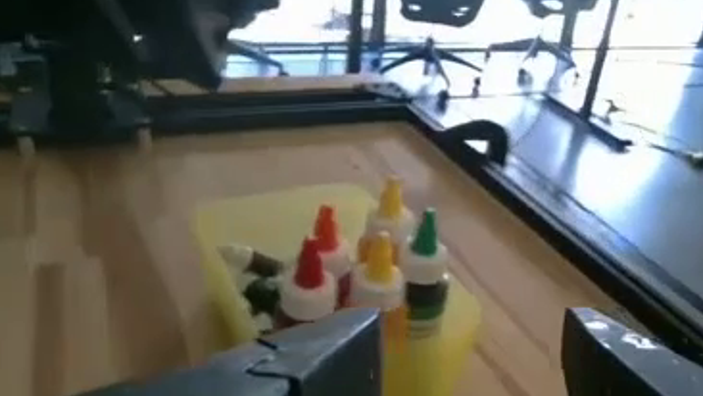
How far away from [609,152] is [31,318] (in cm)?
298.5

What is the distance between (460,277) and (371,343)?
0.41 m

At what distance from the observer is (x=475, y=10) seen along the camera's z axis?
3.20 metres

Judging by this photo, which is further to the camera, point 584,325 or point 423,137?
point 423,137

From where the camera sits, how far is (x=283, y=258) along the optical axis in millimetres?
486

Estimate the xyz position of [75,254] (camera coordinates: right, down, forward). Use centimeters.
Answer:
(-20.6, 4.4, 49.3)

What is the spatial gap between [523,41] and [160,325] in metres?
3.72

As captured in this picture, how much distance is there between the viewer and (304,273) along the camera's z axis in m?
0.31

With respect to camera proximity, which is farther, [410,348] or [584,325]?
[410,348]

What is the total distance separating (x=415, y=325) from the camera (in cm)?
34.5

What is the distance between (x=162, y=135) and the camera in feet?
2.28

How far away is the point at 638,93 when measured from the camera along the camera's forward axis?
3794 millimetres

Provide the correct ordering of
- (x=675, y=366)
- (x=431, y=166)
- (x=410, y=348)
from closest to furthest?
(x=675, y=366)
(x=410, y=348)
(x=431, y=166)

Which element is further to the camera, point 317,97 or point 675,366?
point 317,97

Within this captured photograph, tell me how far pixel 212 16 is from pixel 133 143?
0.31 m

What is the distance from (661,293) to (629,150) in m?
2.83

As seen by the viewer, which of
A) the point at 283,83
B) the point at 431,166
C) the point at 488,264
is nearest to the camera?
the point at 488,264

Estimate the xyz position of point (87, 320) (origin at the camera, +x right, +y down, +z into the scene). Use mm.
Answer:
(-172, 81, 427)

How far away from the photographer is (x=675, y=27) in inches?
166.89

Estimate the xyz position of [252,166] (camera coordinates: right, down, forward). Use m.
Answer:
(-0.098, -0.031, 0.648)

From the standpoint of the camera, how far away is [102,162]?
2.073ft

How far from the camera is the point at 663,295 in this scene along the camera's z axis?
46.9 cm

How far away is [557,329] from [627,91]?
379.7cm
